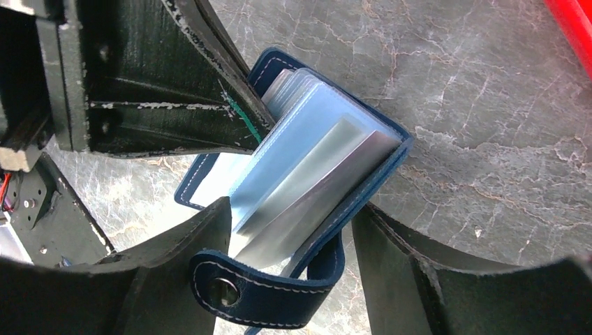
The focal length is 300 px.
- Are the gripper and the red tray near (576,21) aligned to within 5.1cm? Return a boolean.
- False
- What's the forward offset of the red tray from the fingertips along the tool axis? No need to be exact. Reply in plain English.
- 3cm.
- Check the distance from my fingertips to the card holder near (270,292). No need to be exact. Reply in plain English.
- Around 7cm to the card holder near (270,292).
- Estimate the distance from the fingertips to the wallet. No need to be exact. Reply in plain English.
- approx 3cm
